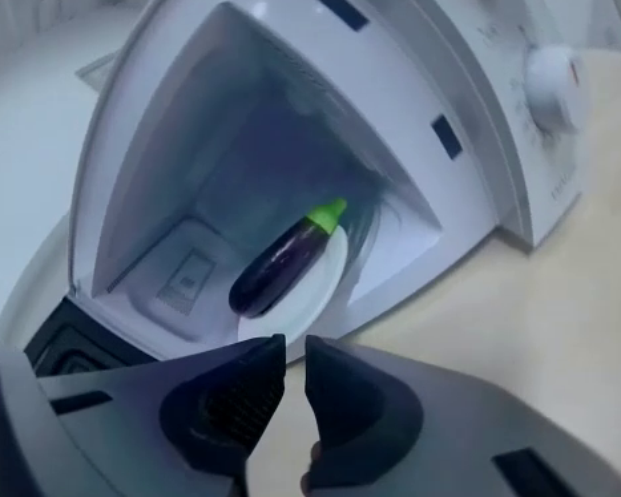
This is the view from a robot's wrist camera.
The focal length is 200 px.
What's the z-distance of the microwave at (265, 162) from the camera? 31.3 cm from the camera.
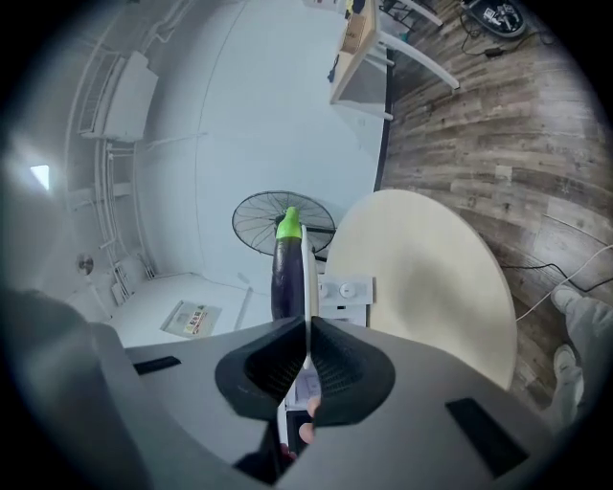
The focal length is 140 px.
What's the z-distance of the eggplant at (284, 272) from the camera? 14.3 cm from the camera.
